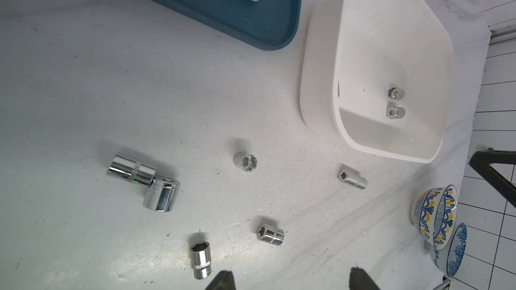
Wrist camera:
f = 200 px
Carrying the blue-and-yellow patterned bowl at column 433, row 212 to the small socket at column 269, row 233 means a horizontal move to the left in the frame.
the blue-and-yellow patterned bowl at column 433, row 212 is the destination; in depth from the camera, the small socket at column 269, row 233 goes farther
